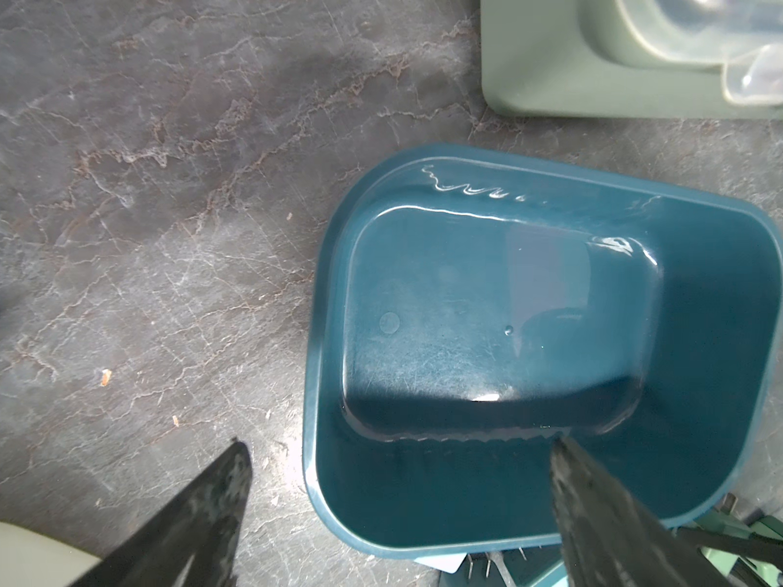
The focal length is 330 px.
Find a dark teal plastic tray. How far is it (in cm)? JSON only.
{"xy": [537, 300], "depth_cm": 21.2}
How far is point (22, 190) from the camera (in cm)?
14.8
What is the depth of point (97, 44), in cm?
14.6
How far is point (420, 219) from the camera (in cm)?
18.7
